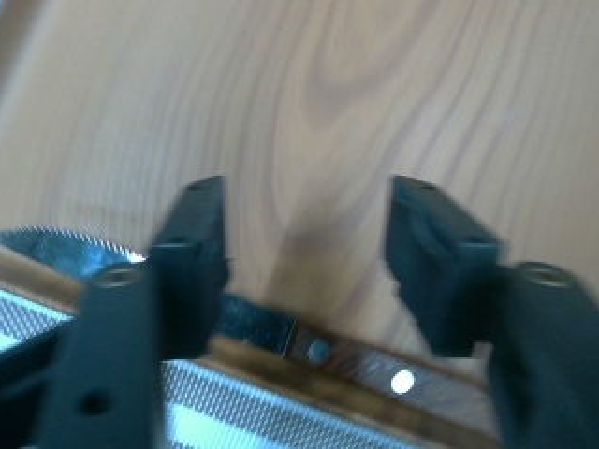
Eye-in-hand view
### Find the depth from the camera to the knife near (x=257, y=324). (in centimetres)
13 cm

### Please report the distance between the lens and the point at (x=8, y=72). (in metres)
0.14 m

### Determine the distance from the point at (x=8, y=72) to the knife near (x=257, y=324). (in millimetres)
128 mm

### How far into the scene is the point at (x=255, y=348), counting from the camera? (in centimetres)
13 cm

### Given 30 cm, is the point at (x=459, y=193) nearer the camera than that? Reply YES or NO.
YES

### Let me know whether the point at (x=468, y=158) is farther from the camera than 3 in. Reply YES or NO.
YES

